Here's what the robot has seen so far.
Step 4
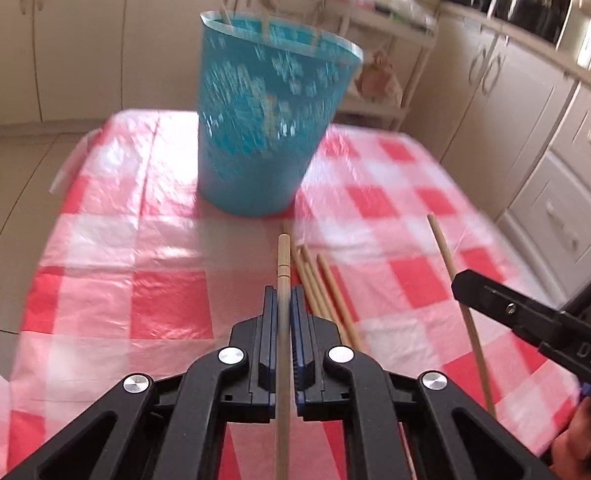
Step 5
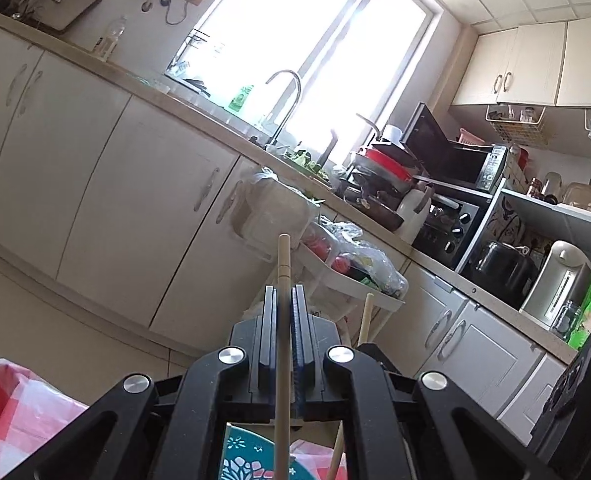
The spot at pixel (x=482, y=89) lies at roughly 128.7 centimetres from the camera.
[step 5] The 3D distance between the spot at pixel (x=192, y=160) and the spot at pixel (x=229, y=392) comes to 82.5 centimetres.
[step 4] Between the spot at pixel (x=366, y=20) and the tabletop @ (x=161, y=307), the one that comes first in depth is the tabletop @ (x=161, y=307).
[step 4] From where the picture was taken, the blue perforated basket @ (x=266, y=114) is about 19.2 centimetres away.
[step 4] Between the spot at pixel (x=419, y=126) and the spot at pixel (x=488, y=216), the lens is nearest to the spot at pixel (x=488, y=216).
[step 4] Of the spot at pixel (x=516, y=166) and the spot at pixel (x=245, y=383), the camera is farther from the spot at pixel (x=516, y=166).
